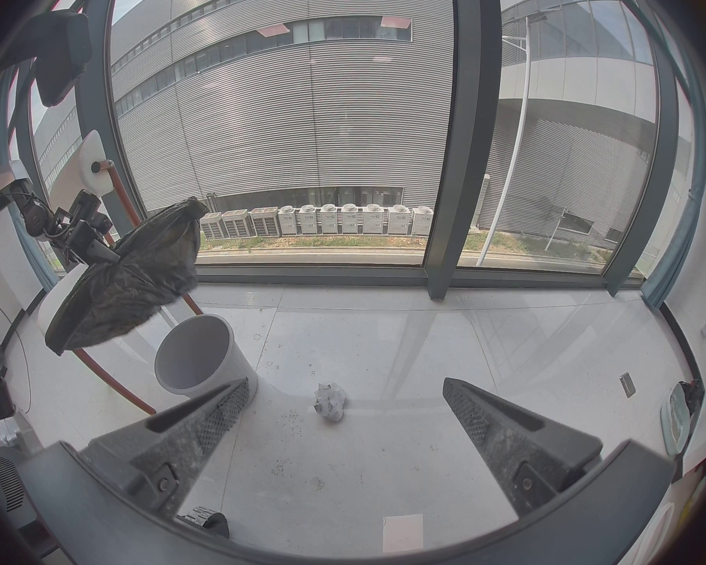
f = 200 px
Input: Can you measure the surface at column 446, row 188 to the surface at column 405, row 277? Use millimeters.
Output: ~403 millimeters
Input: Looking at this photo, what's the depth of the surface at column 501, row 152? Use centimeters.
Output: Looks like 58.7 centimeters.
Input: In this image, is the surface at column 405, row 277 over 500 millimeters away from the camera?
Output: yes
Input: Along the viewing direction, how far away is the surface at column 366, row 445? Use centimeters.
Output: It's 45.8 centimeters away.
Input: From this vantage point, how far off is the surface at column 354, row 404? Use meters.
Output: The depth is 0.545 meters.
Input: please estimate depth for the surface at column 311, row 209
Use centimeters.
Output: Depth: 79.5 centimeters.
